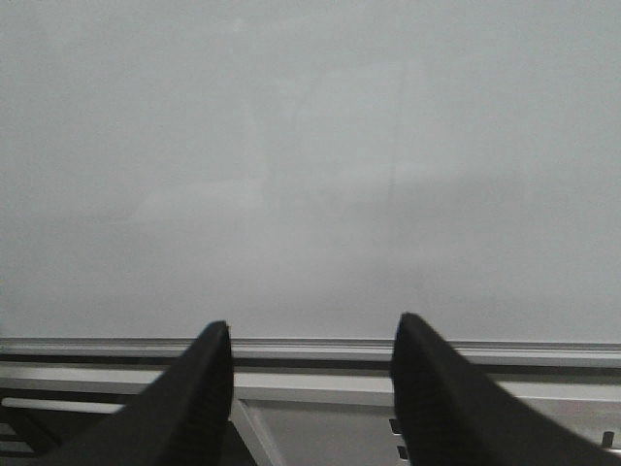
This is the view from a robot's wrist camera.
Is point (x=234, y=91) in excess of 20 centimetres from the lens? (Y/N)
Y.
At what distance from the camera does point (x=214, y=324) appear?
10.8 centimetres.
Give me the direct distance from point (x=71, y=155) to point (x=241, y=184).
11.0 centimetres.
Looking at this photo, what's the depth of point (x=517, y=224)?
26.1 centimetres.
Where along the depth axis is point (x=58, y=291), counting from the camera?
38.6 centimetres.
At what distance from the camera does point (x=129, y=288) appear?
36.4 centimetres.
